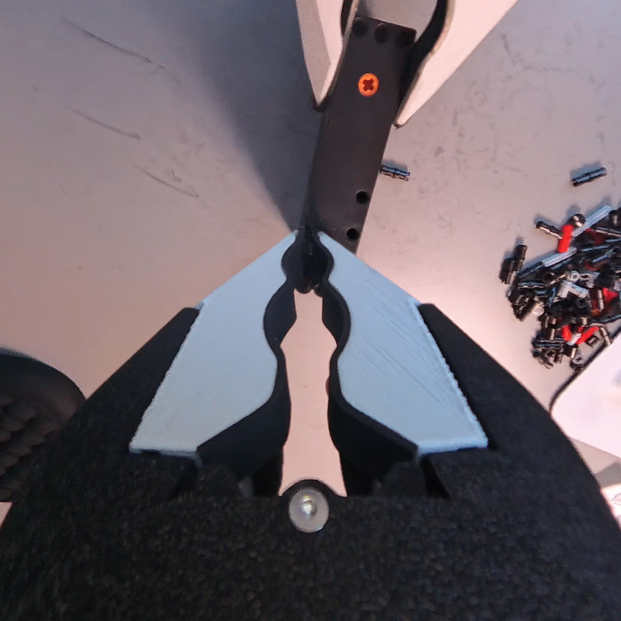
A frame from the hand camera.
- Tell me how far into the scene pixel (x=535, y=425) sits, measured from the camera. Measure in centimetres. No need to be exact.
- Roughly 7cm.
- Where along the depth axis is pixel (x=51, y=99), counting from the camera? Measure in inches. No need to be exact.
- Roughly 7in from the viewpoint.
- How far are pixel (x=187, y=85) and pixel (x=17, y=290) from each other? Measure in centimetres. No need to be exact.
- It's about 16cm.
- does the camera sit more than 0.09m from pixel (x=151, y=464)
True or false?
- False
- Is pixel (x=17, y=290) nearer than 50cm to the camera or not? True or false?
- True
